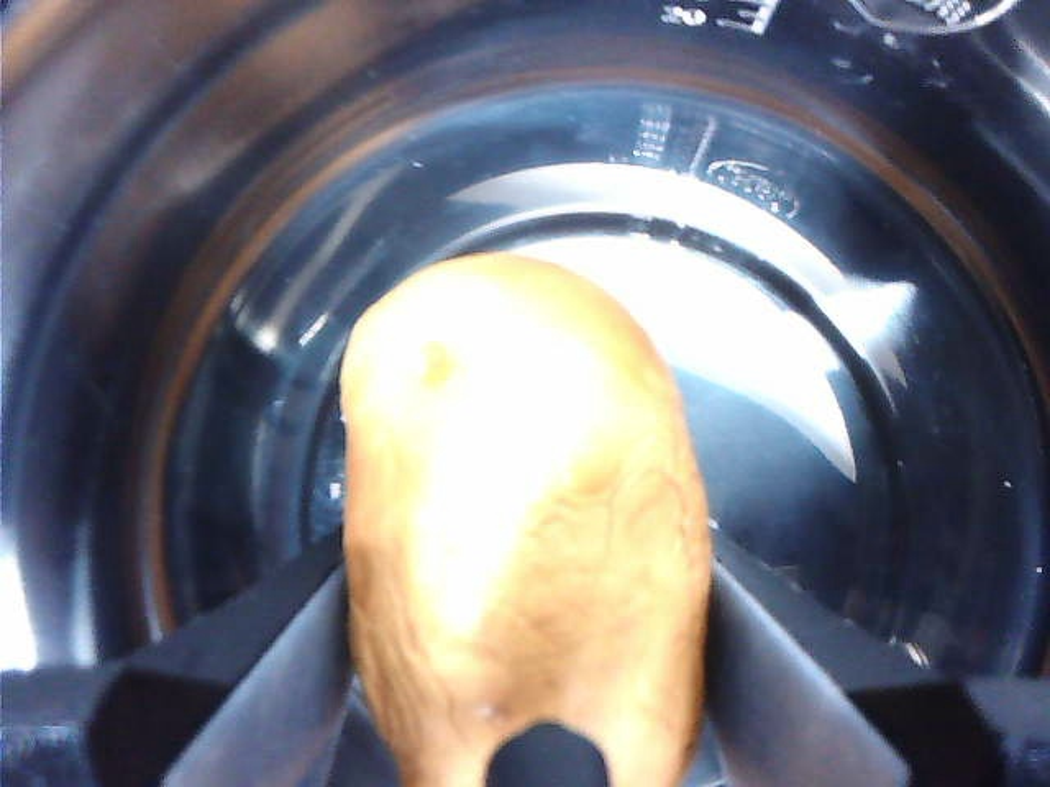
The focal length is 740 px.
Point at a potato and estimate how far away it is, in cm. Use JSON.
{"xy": [517, 525], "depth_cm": 8.1}
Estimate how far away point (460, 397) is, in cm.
8.7
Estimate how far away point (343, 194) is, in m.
0.153
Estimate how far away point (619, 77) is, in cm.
14.8
